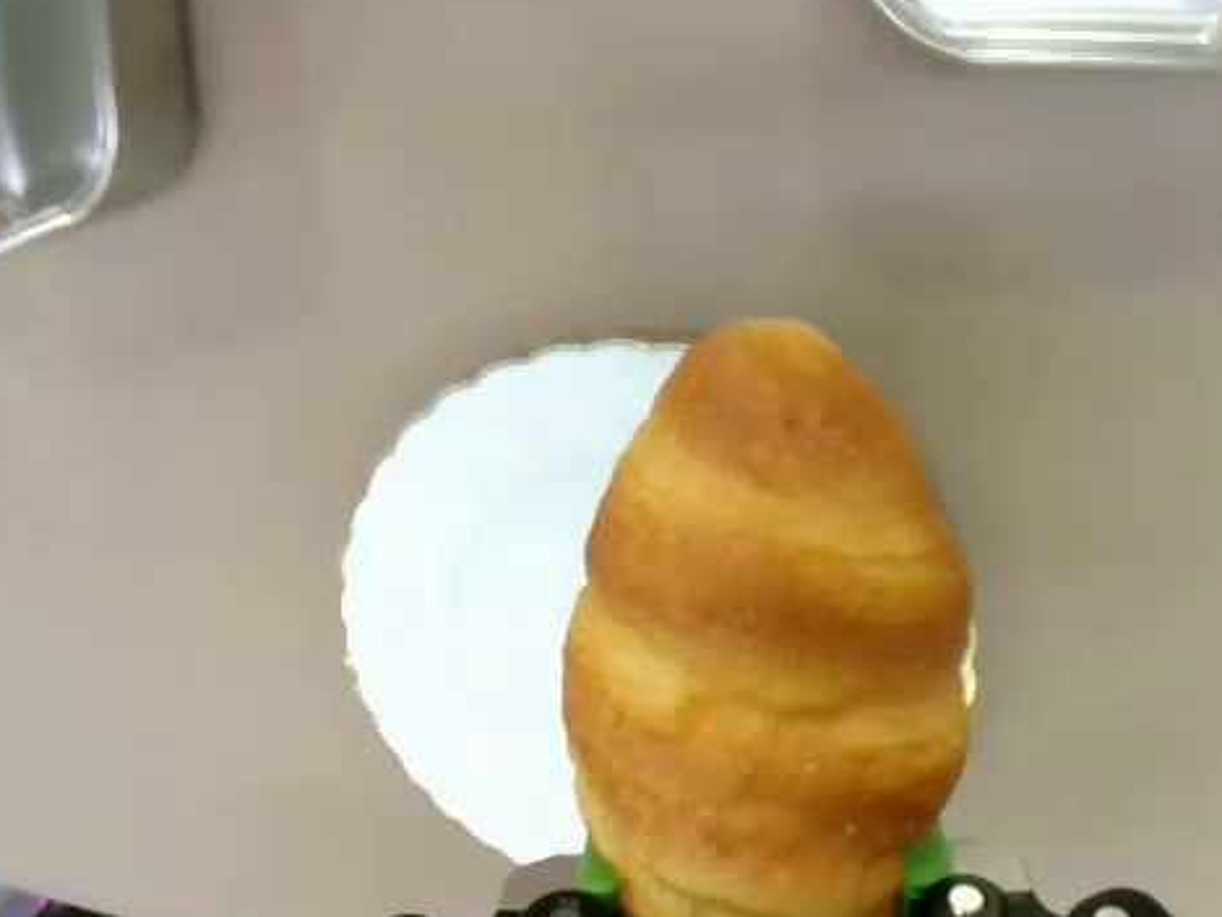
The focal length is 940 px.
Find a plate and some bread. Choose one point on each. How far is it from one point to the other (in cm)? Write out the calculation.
Plate: pixel (470, 524), depth ≈ 30.9 cm
Bread: pixel (764, 639), depth ≈ 9.5 cm
Difference across the image ≈ 8.9 cm
Depth difference = 30.9 - 9.5 = 21.4 cm
Straight-line distance = √(difference across the image² + depth difference²) = √(8.9² + 21.4²) = 23.2 cm
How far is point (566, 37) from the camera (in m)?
0.248
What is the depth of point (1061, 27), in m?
0.225
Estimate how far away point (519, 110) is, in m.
0.259
